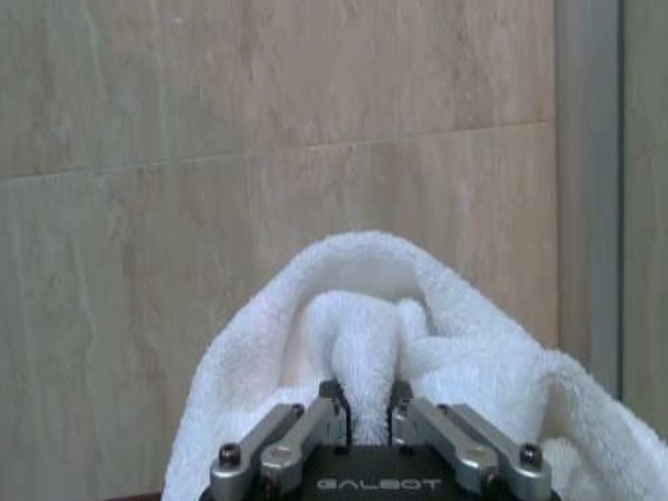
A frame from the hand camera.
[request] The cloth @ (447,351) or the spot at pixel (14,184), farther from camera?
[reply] the spot at pixel (14,184)
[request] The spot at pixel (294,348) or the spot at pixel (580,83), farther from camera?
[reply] the spot at pixel (580,83)
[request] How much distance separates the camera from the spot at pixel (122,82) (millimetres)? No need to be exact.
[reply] roughly 349 mm
